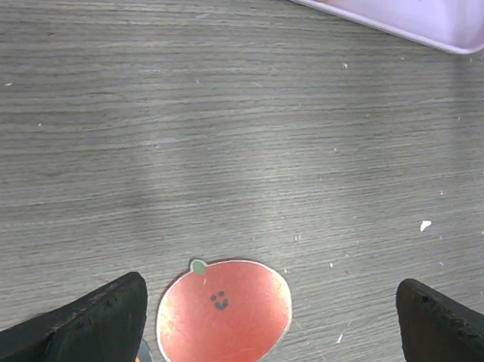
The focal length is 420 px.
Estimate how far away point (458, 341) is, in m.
0.098
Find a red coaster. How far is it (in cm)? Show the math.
Position in the image: (224, 315)
Edge pixels: (156, 317), (290, 320)
Apparent span = sqrt((290 - 156)**2 + (320 - 317)**2) = 134 px
Actual span ~ 8.8 cm
Depth = focal length * actual span / apparent span = 420 * 8.8 / 134 = 27.6 cm
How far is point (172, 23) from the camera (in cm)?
22.3
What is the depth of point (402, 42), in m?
0.278
